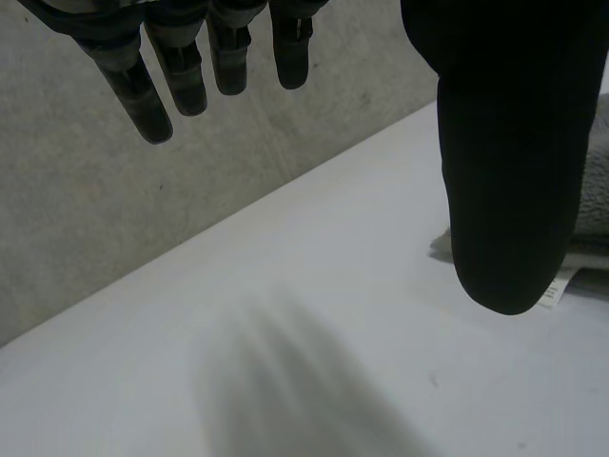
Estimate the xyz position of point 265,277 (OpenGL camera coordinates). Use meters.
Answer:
(-0.045, -0.052, -0.428)

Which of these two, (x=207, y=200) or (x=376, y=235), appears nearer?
(x=376, y=235)

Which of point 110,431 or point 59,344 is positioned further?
point 59,344

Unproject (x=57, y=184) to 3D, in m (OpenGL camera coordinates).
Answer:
(-0.369, 0.071, -0.551)

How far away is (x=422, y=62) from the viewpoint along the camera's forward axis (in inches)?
30.69

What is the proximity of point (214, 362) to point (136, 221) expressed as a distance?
36.3cm

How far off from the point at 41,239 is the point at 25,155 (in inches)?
4.87

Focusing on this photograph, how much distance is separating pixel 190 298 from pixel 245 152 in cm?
30.2

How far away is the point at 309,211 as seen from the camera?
21.43 inches

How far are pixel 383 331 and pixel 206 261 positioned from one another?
0.328 metres

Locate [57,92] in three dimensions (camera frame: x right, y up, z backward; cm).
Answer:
(-35.4, 19.8, -52.8)

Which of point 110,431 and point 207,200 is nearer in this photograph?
point 110,431

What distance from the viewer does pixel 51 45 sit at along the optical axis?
0.514 m

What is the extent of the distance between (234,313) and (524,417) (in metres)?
0.273

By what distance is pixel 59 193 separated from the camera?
1.820ft

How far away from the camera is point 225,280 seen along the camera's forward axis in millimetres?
462

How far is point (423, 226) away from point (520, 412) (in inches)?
8.66

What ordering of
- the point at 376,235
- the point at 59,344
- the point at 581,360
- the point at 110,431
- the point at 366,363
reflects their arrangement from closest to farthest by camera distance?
1. the point at 581,360
2. the point at 366,363
3. the point at 110,431
4. the point at 376,235
5. the point at 59,344

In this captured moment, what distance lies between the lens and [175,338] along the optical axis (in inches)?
15.45

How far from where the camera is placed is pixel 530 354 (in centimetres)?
21.8

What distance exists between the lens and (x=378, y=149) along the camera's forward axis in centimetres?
66.1

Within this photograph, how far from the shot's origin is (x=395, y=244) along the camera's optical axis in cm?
37.9

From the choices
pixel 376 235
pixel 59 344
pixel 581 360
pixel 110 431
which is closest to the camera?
pixel 581 360
